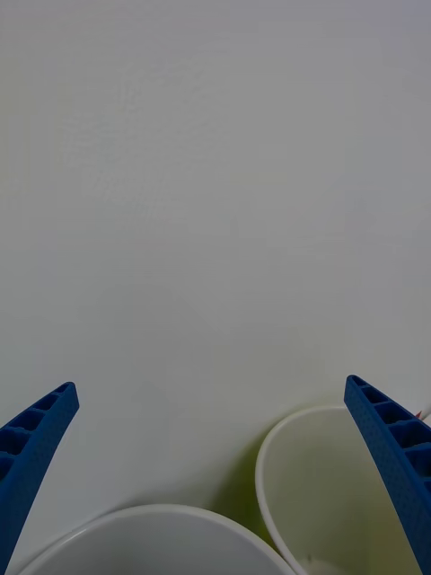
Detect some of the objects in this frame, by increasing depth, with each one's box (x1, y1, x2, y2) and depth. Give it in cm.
white cup: [22, 505, 294, 575], 26.0 cm
white cup: [255, 406, 420, 575], 38.7 cm

